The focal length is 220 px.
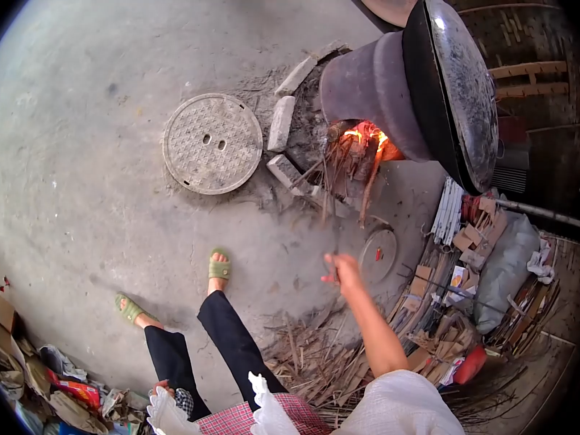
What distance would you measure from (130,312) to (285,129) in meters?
1.004

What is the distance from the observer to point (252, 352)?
578 mm

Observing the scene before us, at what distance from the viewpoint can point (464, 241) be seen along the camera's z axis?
1523 millimetres

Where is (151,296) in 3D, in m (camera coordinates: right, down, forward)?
(-0.604, 0.346, 0.796)

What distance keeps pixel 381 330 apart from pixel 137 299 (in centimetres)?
94.5

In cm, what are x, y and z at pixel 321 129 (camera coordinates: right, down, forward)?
(14.8, -41.6, 99.5)

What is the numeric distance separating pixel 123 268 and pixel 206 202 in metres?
0.467

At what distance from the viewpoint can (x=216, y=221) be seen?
0.898 meters

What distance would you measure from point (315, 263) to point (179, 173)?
80.1 cm

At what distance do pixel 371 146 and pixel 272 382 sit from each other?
99.4 centimetres

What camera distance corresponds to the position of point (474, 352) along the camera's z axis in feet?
3.991

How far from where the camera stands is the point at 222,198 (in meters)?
0.877

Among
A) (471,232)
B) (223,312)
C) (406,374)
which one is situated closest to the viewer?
(406,374)

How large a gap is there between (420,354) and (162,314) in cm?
182.1

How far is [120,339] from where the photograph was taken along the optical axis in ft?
2.420

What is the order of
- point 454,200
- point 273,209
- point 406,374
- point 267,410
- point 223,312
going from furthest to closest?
point 454,200
point 273,209
point 223,312
point 406,374
point 267,410

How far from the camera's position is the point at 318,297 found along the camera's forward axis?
1.248 m

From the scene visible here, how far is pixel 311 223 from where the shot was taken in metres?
1.103

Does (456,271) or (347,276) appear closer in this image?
(347,276)

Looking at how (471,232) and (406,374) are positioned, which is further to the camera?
(471,232)

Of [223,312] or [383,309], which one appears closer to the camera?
[223,312]

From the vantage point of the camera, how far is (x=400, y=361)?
32.3 centimetres

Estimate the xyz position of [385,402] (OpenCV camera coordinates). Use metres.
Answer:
(0.106, 0.207, 0.169)
